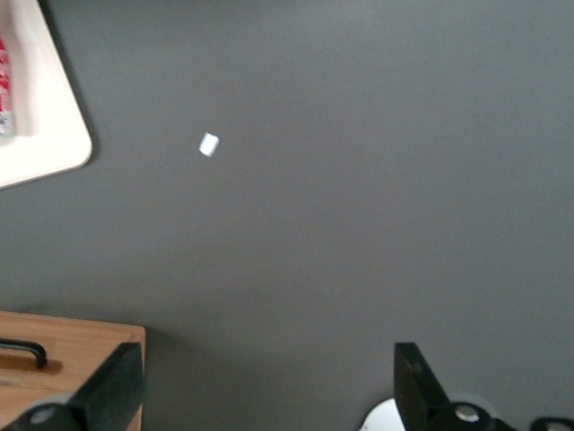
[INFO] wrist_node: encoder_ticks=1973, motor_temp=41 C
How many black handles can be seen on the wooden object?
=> One
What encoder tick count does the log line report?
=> The log line reports 1973 encoder ticks.
Compute the depth of the tray at (x=47, y=126) in camera coordinates. (in cm) A rough figure will do.
=> Around 61 centimetres
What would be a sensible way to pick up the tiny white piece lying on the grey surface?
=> Pinch it gently by its sides
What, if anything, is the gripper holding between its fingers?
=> The gripper isn't holding anything.
